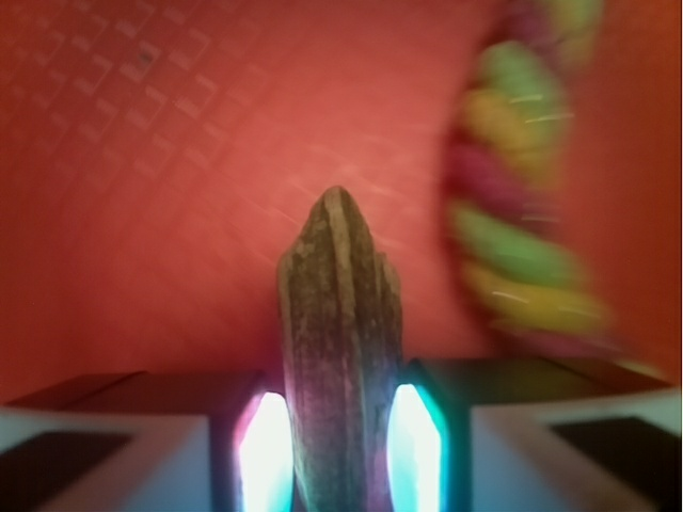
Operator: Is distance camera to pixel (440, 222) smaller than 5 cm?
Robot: No.
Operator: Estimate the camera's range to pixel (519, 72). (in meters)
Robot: I'd say 0.077 m.
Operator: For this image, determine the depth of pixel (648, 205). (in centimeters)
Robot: About 8.4 cm.
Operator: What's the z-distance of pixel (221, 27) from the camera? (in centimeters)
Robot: Maybe 8.4 cm.
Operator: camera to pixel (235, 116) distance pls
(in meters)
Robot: Close to 0.083 m.
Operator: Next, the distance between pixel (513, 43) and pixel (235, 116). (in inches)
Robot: Estimated: 2.7 in.
